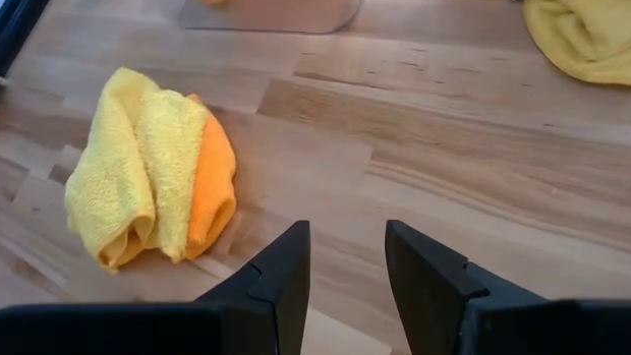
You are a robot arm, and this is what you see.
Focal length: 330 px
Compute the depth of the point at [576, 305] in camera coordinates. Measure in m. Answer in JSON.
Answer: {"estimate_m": 0.037}
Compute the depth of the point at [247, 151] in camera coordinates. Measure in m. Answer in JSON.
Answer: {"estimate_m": 0.299}
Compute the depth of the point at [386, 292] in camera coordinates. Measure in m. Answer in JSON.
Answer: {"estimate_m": 0.222}
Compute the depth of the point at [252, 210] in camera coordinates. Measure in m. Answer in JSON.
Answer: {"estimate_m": 0.279}
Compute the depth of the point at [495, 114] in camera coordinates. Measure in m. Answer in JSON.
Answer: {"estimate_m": 0.231}
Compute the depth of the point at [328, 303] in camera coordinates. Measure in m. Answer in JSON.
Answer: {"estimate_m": 0.234}
